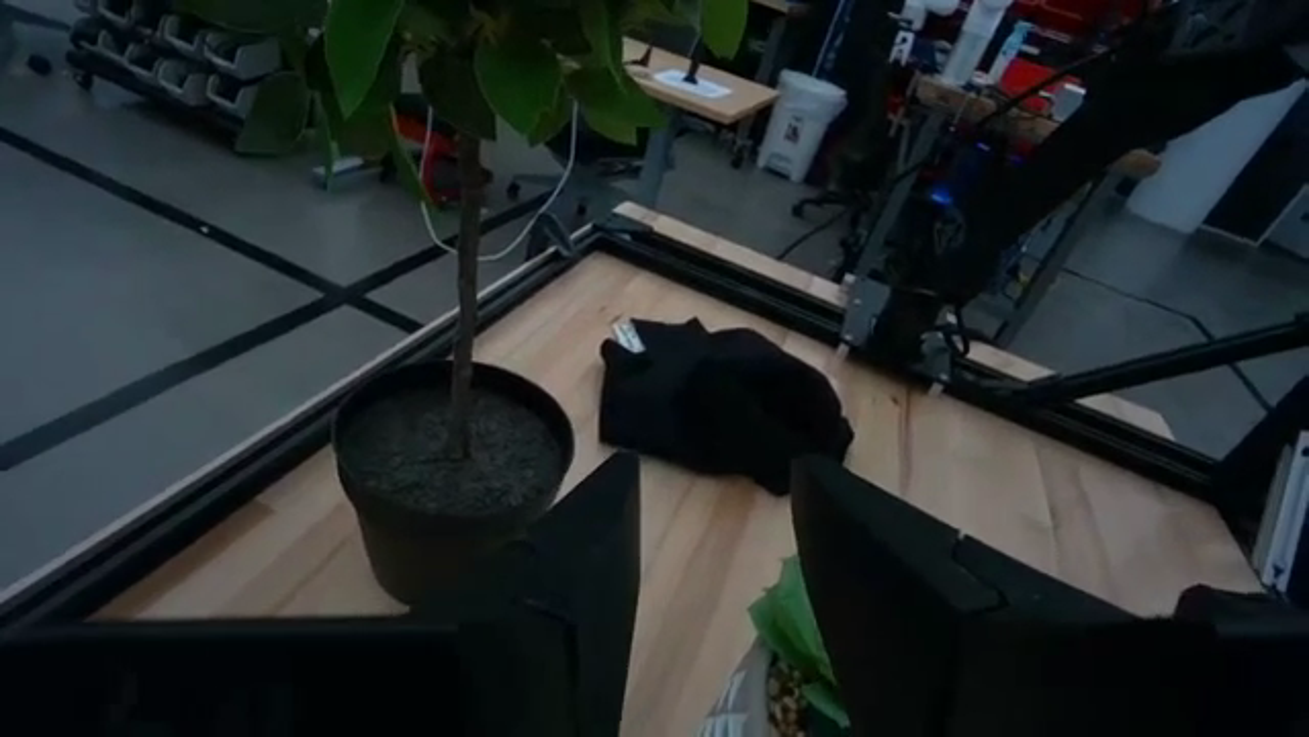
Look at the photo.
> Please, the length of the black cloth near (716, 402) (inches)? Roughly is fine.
9 in
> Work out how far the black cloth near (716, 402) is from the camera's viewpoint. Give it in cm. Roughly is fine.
51 cm
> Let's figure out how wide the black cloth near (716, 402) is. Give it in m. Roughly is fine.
0.12 m
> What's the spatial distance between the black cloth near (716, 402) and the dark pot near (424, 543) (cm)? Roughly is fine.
26 cm
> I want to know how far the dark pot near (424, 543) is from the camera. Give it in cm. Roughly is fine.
31 cm
